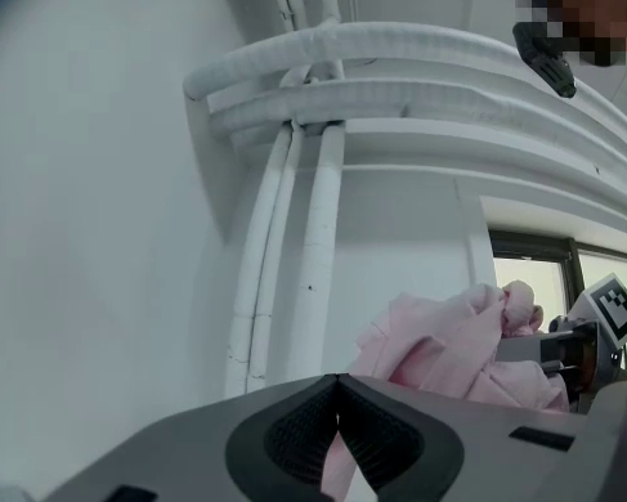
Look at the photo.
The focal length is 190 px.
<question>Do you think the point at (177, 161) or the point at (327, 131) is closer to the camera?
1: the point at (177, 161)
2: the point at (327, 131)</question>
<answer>1</answer>
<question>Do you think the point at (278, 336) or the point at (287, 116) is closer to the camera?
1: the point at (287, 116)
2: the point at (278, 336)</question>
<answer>2</answer>
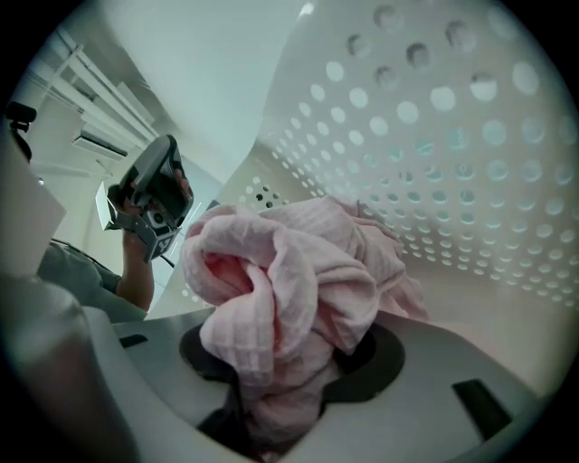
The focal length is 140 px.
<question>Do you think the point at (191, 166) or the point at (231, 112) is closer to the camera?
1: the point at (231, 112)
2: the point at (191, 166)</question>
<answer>1</answer>
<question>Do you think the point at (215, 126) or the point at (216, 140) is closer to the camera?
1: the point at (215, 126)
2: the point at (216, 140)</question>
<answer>1</answer>
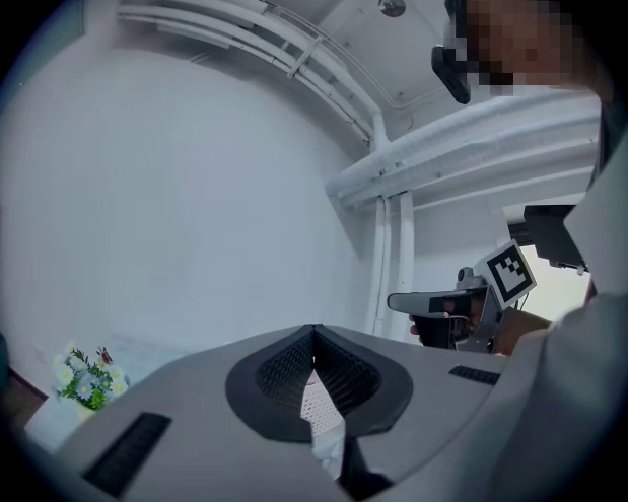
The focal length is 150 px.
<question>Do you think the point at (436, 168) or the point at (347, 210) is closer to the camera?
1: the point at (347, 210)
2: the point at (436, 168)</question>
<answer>2</answer>
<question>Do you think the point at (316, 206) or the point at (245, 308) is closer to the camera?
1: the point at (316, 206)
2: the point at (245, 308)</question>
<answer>2</answer>
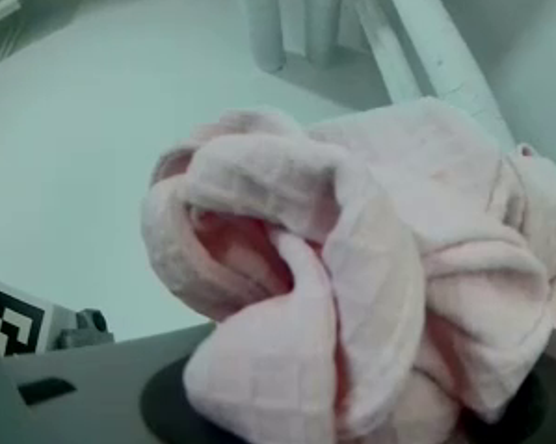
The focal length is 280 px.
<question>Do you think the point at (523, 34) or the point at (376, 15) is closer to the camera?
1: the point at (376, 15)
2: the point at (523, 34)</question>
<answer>2</answer>
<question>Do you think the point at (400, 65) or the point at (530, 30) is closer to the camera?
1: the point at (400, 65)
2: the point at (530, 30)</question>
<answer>2</answer>
